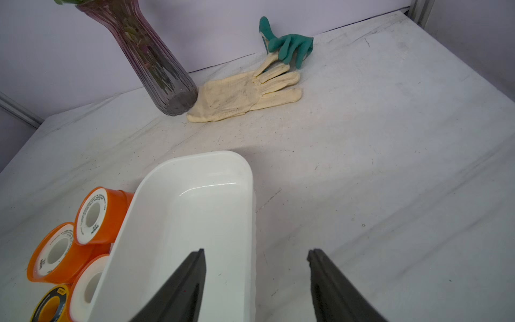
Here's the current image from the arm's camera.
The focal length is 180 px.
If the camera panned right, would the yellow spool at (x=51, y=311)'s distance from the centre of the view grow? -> yes
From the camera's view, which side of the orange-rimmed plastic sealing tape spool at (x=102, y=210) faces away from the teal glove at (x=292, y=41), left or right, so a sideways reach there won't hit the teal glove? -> left
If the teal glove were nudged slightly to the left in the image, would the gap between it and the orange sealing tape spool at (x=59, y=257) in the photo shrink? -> yes
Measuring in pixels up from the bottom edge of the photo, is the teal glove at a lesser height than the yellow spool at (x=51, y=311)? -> no
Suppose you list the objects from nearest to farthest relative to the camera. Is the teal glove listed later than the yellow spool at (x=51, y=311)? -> yes
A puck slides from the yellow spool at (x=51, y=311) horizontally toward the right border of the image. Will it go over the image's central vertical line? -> yes
